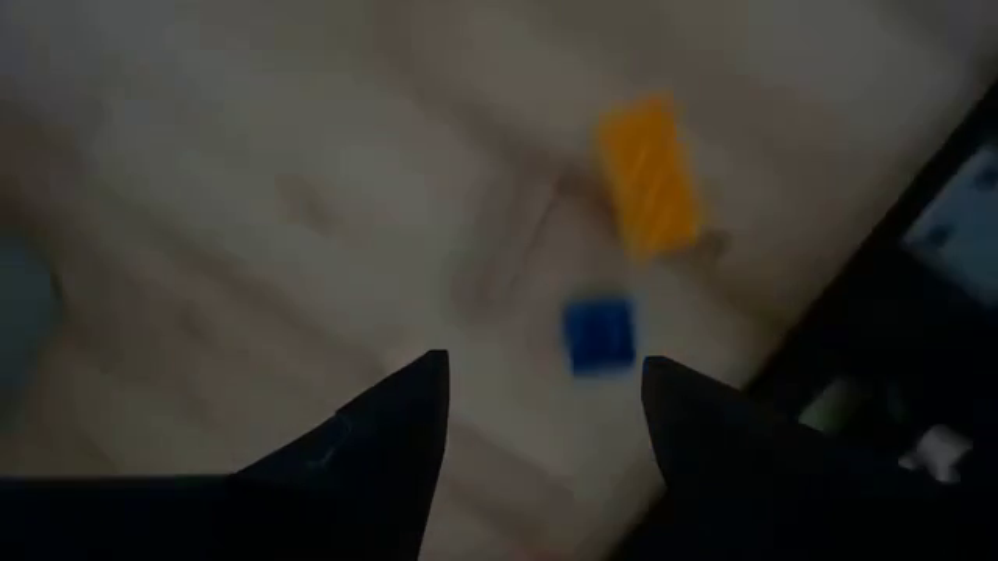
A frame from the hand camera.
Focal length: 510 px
Q1. fingertips short of the small blue studded brick located at [598, 324] after moving the gripper 200 mm forward?
A1. Nope.

Q2. In the photo, do the fingertips sit to the right or to the left of the small blue studded brick located at [598, 324]?
A2. Left.

Q3. Quick question: if the gripper goes left, does it move away from the yellow-orange block located at [657, 208]?
A3. Yep.

Q4. Starting at the small blue studded brick located at [598, 324] in the picture, would you move down or up to reach the yellow-orange block located at [657, 208]?
A4. Up.

